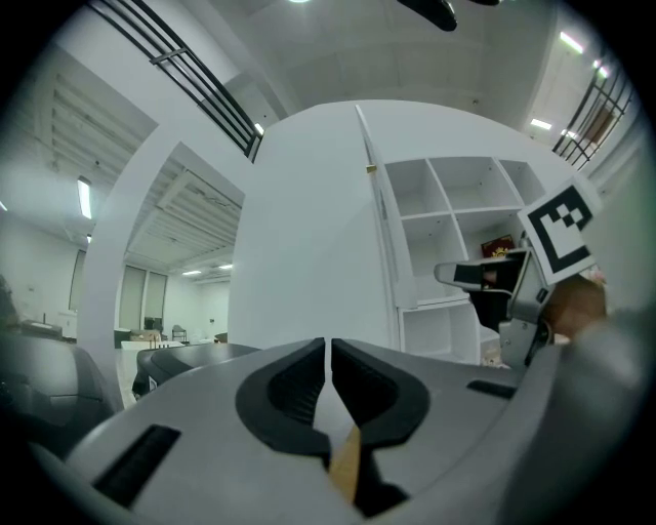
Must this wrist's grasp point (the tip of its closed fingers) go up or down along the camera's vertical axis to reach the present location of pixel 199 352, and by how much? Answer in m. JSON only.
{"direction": "down", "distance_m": 0.337}

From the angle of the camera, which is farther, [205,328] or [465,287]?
[205,328]

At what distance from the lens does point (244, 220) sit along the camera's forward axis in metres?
1.29

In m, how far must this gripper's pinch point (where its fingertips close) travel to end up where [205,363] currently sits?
0.60

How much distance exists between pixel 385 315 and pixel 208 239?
3412 millimetres

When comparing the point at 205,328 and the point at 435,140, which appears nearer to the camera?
the point at 435,140

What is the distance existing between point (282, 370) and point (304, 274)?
2.794 ft

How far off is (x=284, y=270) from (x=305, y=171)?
2.732 ft

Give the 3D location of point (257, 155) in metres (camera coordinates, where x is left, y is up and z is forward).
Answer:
(0.872, 1.345, 1.626)

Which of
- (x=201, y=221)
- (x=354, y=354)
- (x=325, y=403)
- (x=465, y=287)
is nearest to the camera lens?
(x=354, y=354)

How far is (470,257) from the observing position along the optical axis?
62.9 centimetres

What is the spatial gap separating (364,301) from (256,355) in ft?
2.38

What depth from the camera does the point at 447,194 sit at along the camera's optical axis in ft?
2.45

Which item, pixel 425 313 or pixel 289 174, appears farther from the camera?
pixel 289 174

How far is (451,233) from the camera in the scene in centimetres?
52.0

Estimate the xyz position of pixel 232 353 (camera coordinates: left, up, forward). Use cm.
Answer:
(41.5, -40.1, 55.7)

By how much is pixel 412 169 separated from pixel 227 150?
1.65 metres

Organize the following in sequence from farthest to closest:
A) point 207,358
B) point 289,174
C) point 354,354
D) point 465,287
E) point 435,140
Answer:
point 289,174
point 435,140
point 207,358
point 465,287
point 354,354

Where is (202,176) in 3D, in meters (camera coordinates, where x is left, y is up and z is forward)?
(1.153, 0.789, 1.094)

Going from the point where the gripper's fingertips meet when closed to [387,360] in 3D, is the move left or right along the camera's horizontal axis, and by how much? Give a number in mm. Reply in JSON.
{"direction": "right", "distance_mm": 23}

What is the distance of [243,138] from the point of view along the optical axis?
64.63 inches

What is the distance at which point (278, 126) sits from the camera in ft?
5.70

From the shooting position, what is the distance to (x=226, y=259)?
12.077 ft

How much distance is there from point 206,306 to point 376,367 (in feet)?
22.96

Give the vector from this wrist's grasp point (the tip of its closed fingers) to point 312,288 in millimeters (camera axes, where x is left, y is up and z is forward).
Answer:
(93, -99, 756)

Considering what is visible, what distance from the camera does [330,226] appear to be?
93.2 centimetres

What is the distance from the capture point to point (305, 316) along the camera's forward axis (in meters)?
0.83
